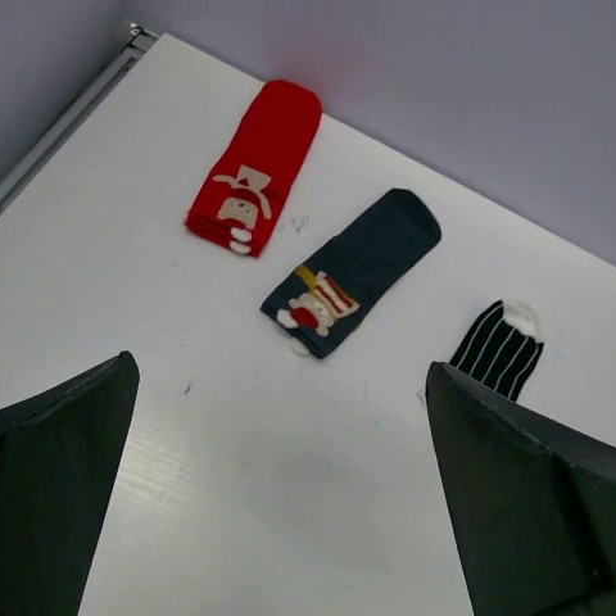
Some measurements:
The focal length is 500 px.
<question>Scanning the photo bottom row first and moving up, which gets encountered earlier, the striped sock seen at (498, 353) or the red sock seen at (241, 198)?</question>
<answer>The striped sock.</answer>
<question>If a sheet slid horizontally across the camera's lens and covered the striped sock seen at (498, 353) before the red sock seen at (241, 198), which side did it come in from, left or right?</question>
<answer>Right.</answer>
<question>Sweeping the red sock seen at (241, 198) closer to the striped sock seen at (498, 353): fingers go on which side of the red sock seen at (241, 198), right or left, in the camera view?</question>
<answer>Left.</answer>
